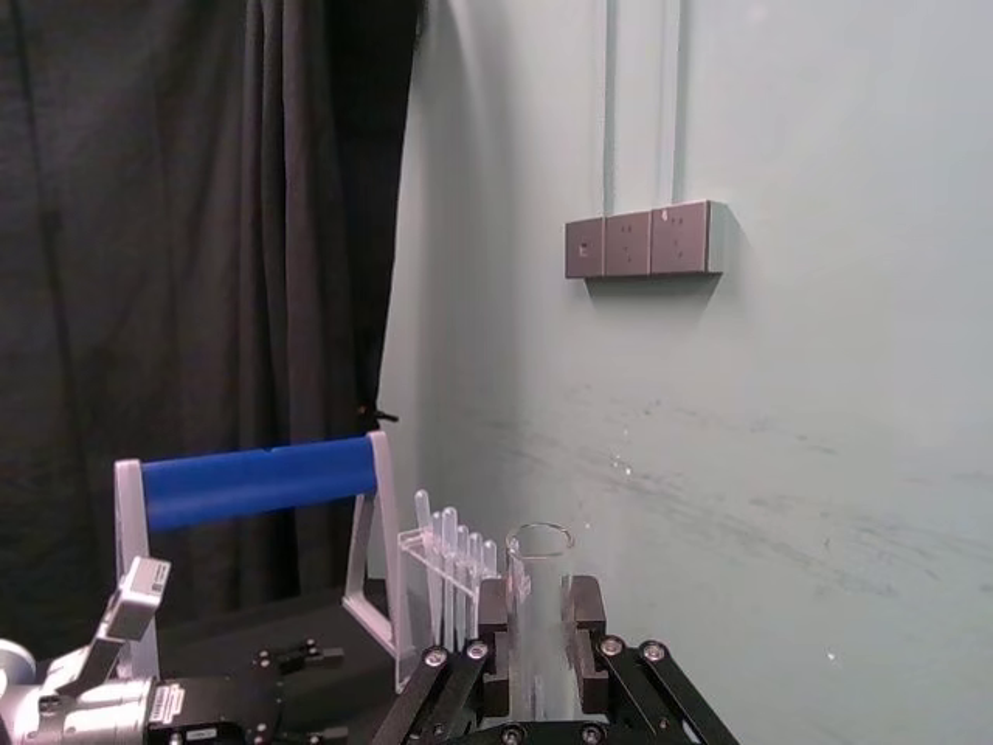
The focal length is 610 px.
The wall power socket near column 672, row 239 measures 9 centimetres across.
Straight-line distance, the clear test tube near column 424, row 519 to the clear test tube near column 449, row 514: 5 centimetres.
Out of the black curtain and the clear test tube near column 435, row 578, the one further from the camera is the black curtain.
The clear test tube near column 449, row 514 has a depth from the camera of 65 centimetres.
